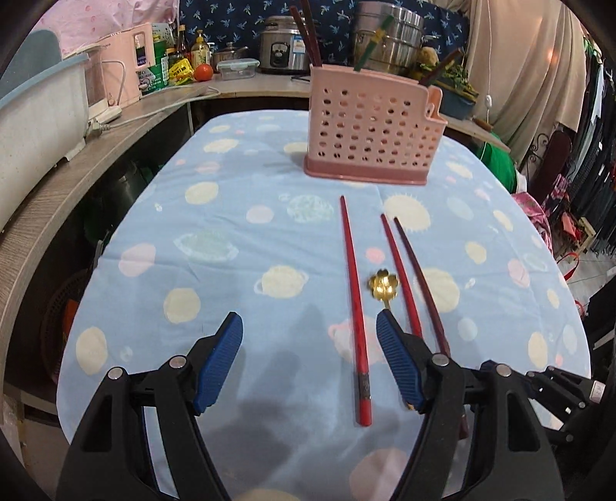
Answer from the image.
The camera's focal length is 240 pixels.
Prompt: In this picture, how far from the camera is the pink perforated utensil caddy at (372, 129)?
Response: The camera is 25.5 cm from the pink perforated utensil caddy at (372, 129).

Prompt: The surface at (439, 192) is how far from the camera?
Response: About 30.9 cm.

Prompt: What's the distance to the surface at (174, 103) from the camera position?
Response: Maybe 36.6 cm.

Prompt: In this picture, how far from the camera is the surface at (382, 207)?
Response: Maybe 27.1 cm.

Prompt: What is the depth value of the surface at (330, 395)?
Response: 14.0 cm from the camera.

